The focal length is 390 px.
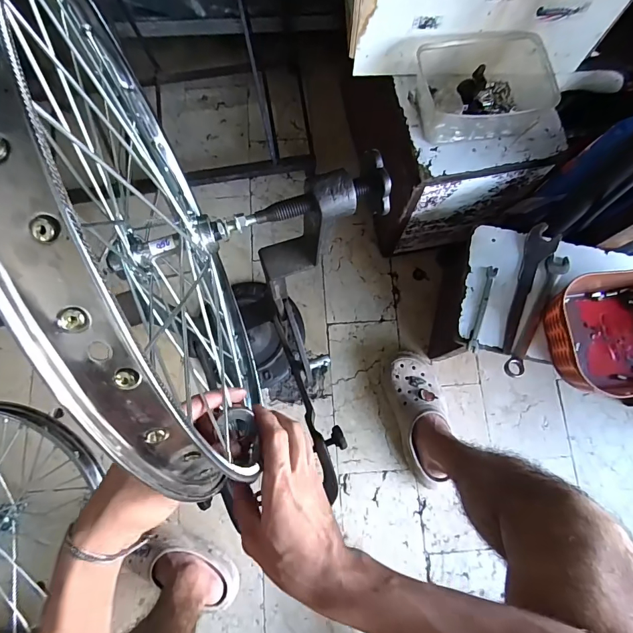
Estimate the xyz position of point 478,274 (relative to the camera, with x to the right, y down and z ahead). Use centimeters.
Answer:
(24.5, -6.3, 58.3)

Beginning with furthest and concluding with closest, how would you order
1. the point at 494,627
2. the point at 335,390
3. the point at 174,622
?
the point at 335,390, the point at 174,622, the point at 494,627

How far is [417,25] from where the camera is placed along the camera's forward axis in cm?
51.7

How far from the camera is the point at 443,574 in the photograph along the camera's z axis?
2.329 ft

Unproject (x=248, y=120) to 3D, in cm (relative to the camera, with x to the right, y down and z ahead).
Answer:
(-16.2, -46.9, 92.0)

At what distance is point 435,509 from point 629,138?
2.150ft

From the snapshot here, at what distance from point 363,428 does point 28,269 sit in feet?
2.265

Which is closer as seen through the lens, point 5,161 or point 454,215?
point 5,161

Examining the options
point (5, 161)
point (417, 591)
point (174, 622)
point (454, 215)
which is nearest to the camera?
point (5, 161)

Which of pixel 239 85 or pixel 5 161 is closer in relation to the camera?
pixel 5 161

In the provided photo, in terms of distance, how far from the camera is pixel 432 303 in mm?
819

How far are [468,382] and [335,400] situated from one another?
0.899 ft

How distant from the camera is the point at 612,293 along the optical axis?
572 millimetres

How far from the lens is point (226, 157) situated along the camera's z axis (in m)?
0.900

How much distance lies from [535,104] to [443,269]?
1.128ft

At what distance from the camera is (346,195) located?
1.138 ft

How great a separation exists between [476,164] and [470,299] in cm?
19.6

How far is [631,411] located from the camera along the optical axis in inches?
30.64

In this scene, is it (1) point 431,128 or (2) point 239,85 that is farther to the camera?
(2) point 239,85

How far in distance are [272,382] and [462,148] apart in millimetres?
535

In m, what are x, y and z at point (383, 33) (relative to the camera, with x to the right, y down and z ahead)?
(0.092, -0.387, 0.528)

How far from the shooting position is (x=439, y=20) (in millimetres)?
510

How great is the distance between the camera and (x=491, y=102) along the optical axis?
569 mm
